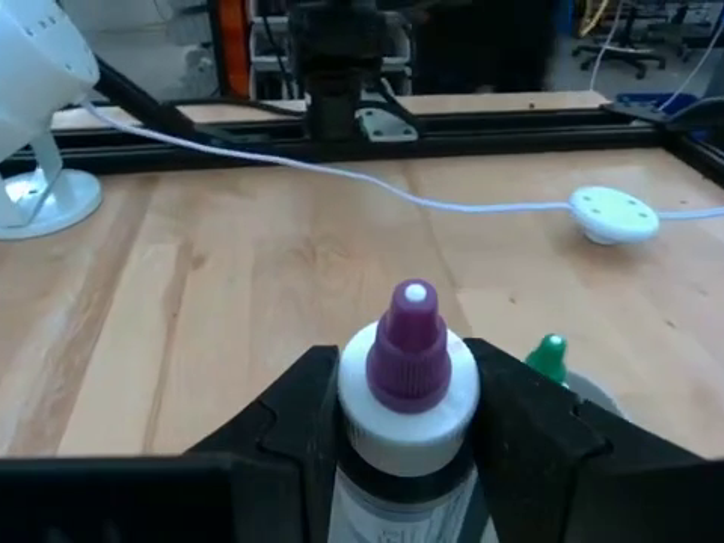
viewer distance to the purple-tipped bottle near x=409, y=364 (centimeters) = 8.1
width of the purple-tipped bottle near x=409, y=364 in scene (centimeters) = 1.3
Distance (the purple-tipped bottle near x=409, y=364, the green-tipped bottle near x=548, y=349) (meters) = 0.080
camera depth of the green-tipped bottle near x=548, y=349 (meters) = 0.144
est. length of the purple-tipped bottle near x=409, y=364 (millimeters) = 22
